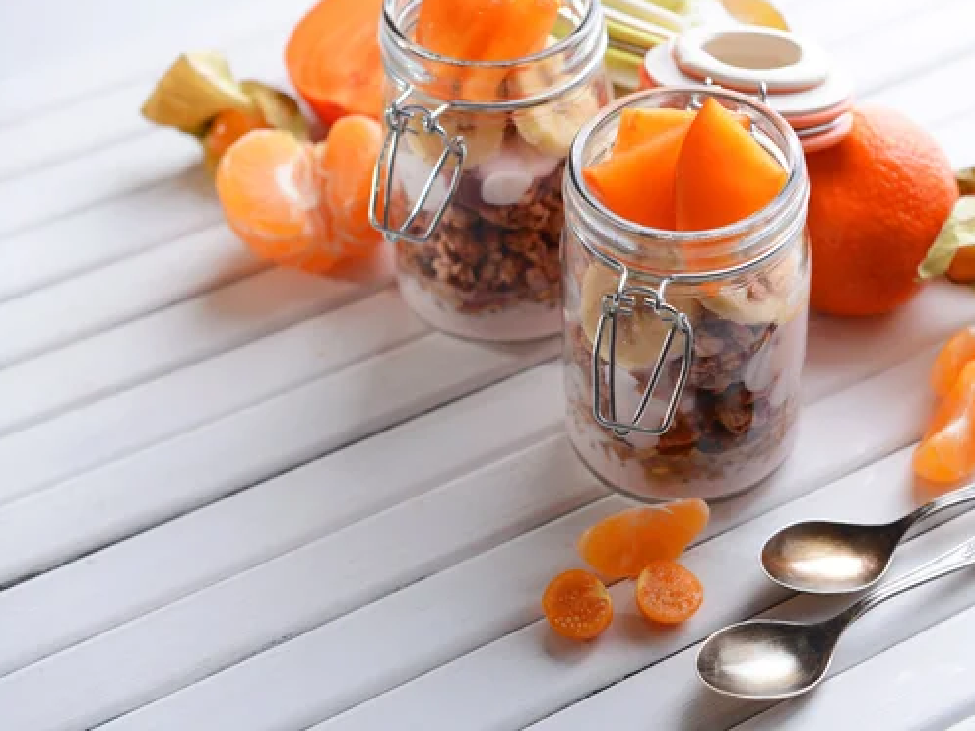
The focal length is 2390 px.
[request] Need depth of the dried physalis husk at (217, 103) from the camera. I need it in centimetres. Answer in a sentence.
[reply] The distance between the lens and the dried physalis husk at (217, 103) is 80.7 centimetres.
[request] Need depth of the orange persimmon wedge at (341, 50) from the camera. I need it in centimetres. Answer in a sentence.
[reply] The distance between the lens and the orange persimmon wedge at (341, 50) is 82.3 centimetres.
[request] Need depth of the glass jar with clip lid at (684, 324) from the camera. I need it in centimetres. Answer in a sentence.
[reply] The distance between the lens and the glass jar with clip lid at (684, 324) is 64.7 centimetres.
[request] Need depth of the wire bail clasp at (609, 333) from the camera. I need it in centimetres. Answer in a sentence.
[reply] The distance between the lens and the wire bail clasp at (609, 333) is 67.1 centimetres.
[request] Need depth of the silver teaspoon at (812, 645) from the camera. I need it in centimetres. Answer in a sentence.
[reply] The distance between the lens and the silver teaspoon at (812, 645) is 66.1 centimetres.
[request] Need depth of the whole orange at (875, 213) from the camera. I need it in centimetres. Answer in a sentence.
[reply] The distance between the lens and the whole orange at (875, 213) is 73.0 centimetres.
